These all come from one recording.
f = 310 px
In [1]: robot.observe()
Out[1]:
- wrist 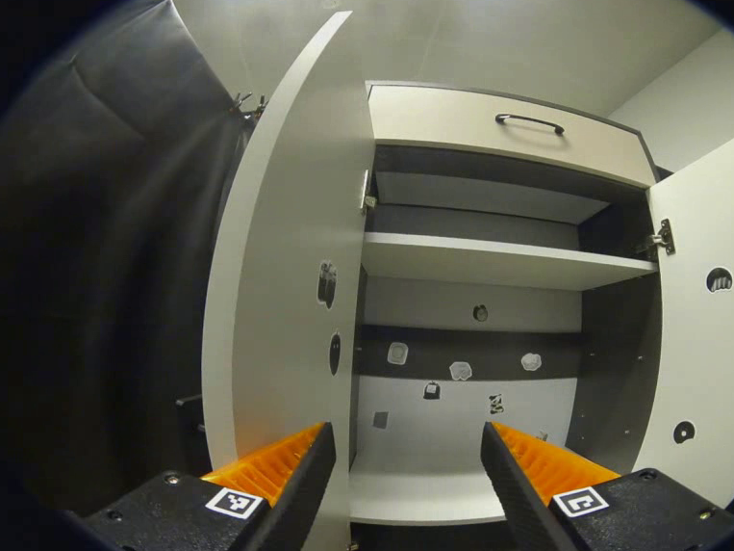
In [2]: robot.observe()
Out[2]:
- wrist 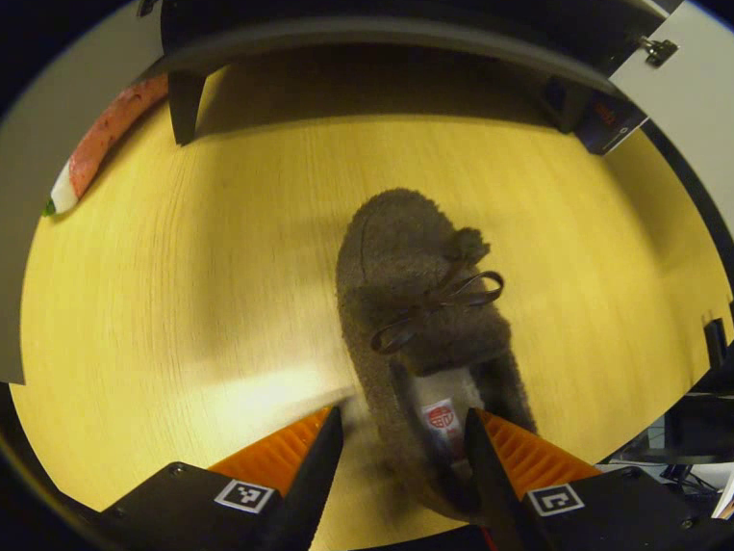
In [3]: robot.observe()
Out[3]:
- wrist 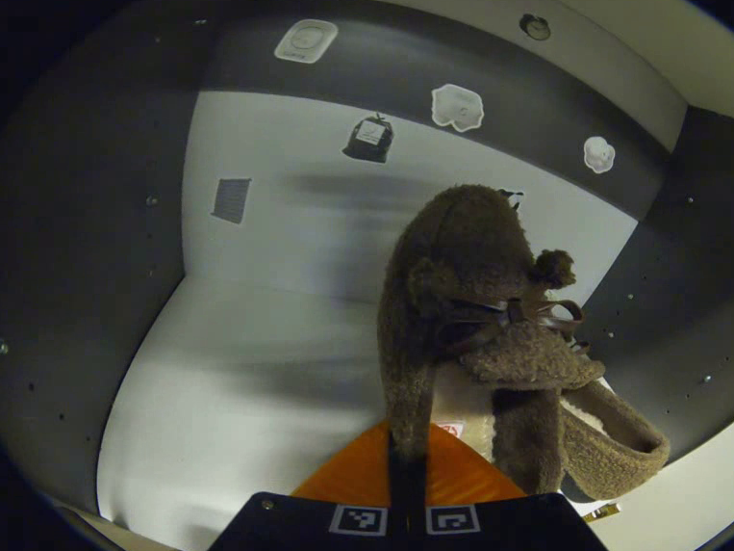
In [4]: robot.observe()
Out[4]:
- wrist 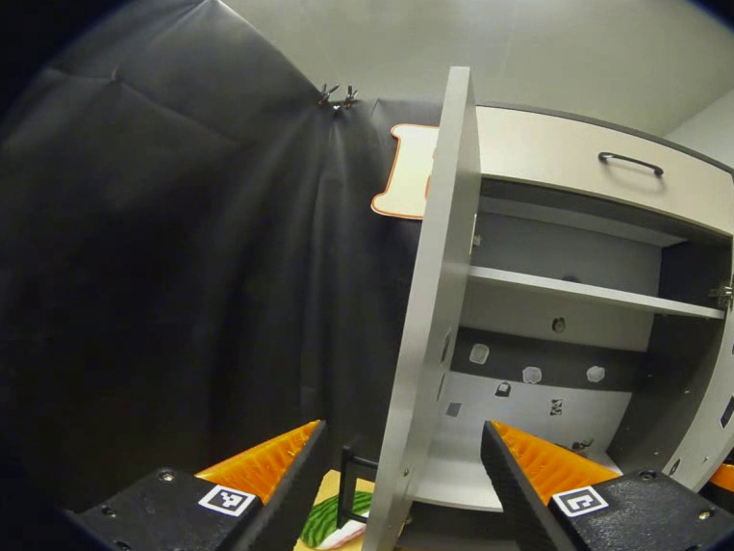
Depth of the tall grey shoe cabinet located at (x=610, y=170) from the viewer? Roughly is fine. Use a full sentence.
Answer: The tall grey shoe cabinet located at (x=610, y=170) appears at a camera distance of 30 cm.
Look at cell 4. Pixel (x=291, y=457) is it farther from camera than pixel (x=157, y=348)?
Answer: no
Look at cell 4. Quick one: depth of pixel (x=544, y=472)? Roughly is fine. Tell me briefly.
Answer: Pixel (x=544, y=472) sits 7 cm from the camera.
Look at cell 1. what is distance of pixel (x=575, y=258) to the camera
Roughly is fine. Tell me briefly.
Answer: The camera sees pixel (x=575, y=258) at a depth of 33 cm.
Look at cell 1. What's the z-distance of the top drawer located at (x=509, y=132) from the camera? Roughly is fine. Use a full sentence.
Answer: The distance between the lens and the top drawer located at (x=509, y=132) is 35 cm.
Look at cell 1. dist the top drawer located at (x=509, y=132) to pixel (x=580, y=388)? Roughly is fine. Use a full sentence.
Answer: The distance separating the top drawer located at (x=509, y=132) and pixel (x=580, y=388) is roughly 57 cm.
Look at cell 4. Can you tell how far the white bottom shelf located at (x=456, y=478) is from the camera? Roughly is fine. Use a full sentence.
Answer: The white bottom shelf located at (x=456, y=478) sits 45 cm from the camera.
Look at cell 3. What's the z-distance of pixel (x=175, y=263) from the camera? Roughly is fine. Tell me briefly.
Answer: The range from the camera to pixel (x=175, y=263) is 24 cm.
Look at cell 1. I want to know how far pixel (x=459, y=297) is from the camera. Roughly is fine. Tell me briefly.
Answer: The z-distance from the camera to pixel (x=459, y=297) is 58 cm.
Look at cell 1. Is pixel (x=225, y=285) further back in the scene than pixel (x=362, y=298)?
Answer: no
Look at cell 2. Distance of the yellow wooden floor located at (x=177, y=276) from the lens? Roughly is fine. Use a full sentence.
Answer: Along the camera's viewing axis, the yellow wooden floor located at (x=177, y=276) is 19 cm out.
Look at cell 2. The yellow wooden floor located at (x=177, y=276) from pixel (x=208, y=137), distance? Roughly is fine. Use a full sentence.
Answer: Measured in 3D, the distance from the yellow wooden floor located at (x=177, y=276) to pixel (x=208, y=137) is 16 cm.
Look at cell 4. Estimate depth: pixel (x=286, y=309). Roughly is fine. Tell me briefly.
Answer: Pixel (x=286, y=309) is at a depth of 75 cm.
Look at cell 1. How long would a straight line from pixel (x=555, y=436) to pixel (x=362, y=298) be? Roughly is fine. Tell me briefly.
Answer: The estimated distance from pixel (x=362, y=298) to pixel (x=555, y=436) is 55 cm.
